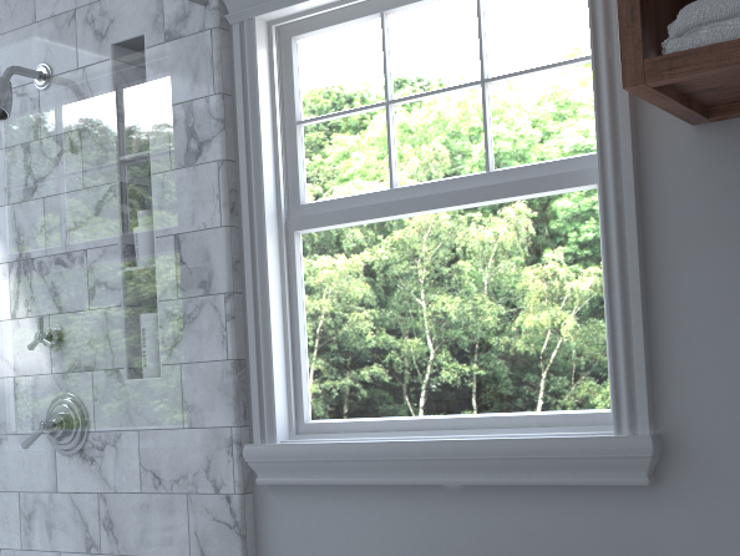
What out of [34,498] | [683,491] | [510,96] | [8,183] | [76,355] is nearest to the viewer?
[683,491]

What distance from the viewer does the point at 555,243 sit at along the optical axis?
48.5 ft

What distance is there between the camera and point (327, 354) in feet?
49.4

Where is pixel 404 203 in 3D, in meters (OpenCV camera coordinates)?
(0.08, -0.17, 2.51)

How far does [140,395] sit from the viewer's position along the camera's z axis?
5.39m

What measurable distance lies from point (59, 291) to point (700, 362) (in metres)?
4.13

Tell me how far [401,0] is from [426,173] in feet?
42.6

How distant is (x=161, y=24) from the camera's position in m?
6.64

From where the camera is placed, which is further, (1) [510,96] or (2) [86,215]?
(1) [510,96]

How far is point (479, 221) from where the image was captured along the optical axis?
1511 centimetres

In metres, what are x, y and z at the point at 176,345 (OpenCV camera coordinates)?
(-0.99, 0.35, 5.63)

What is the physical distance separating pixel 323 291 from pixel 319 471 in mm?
12797

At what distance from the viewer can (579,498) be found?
2.18m

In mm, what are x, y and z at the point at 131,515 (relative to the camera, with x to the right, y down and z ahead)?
(-1099, 1092, 5044)

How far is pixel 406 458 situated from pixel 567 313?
40.6 ft

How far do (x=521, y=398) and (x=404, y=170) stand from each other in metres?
3.64

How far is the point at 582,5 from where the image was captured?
1556 cm

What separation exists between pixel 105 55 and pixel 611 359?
16.1 ft

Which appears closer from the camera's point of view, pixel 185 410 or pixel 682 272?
pixel 682 272

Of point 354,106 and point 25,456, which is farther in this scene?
point 354,106

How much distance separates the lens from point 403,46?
16.1 meters

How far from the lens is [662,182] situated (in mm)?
2127

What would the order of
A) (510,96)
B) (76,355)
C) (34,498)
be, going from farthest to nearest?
(510,96) > (76,355) > (34,498)
